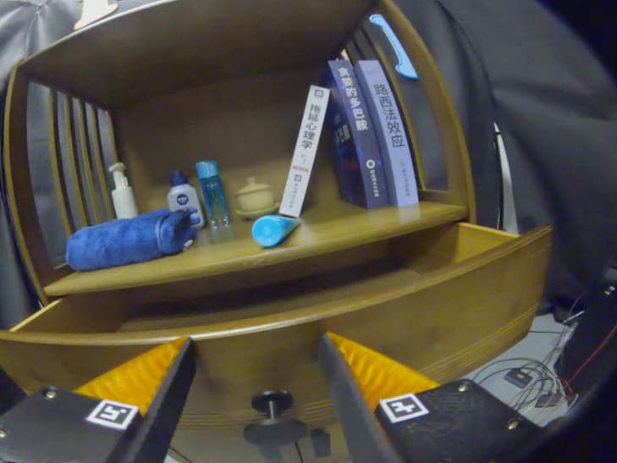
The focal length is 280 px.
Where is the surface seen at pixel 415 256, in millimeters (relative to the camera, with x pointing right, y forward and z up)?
(165, 404, -42)

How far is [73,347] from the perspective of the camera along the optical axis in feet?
0.391

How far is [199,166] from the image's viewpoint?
465 millimetres

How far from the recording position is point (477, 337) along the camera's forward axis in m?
0.178

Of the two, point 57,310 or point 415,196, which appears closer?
point 57,310

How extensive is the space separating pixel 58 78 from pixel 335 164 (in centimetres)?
56.4

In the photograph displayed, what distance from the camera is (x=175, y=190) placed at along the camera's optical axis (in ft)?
1.569

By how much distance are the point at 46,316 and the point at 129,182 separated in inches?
16.79

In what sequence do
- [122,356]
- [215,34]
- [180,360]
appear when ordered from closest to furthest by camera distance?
[180,360]
[122,356]
[215,34]

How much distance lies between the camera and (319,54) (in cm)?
48.3

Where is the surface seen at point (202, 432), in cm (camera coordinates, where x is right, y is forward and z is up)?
(-6.7, 13.9, -17.0)

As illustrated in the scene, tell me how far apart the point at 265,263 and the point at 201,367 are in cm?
13.5

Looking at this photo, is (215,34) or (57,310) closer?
(57,310)

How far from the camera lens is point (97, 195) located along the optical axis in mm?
398

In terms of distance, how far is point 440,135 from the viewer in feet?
0.981

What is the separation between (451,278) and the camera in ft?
0.530

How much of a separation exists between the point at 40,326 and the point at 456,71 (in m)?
1.205

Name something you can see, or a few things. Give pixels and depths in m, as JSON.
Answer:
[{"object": "open drawer", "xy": [386, 317], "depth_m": 0.155}]
